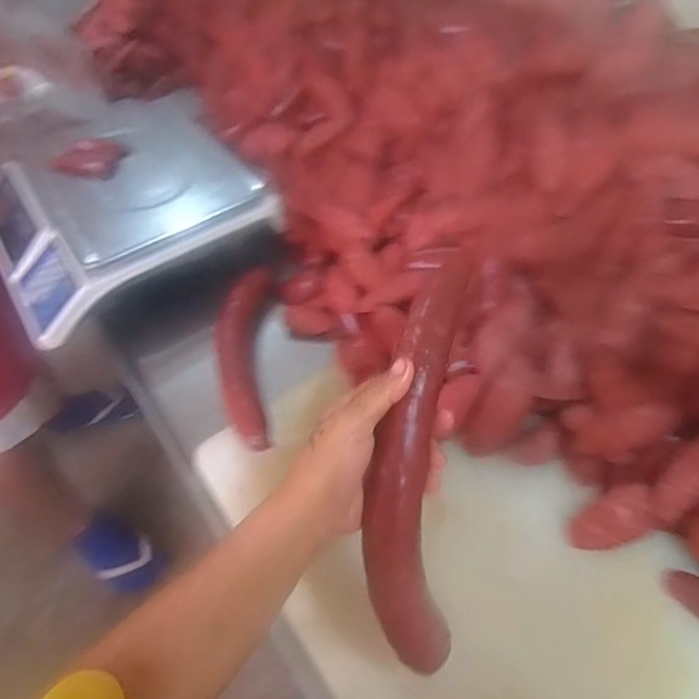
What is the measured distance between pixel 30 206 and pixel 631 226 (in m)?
0.720

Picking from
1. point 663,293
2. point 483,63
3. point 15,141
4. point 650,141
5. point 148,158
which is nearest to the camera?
point 663,293

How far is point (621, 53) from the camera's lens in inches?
22.03

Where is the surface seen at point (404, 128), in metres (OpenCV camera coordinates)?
(0.065, -0.262, 0.633)

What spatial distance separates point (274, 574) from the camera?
0.324 m

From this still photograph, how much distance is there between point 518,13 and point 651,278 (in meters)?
0.374

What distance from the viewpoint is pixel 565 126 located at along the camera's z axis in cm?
53.7

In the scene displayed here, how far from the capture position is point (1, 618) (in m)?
1.297

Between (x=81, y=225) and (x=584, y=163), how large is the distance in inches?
23.44

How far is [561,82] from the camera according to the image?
1.837 feet

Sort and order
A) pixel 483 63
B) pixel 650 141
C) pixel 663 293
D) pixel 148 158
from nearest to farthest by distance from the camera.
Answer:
pixel 663 293, pixel 650 141, pixel 483 63, pixel 148 158

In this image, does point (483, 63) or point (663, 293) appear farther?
point (483, 63)

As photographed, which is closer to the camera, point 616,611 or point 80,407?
point 616,611

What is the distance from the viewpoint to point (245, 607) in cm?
32.0

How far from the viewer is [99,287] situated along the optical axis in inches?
24.51

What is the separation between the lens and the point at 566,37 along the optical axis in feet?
1.912

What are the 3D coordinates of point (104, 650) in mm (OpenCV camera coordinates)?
(-140, 172, 306)

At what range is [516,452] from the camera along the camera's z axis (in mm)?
489

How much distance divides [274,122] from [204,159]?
0.113m

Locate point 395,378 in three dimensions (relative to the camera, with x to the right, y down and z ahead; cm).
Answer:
(2.9, 1.9, 33.7)

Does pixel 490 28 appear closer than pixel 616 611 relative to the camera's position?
No

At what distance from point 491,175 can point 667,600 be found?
16.55 inches

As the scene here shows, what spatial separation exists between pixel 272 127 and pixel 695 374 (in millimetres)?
598
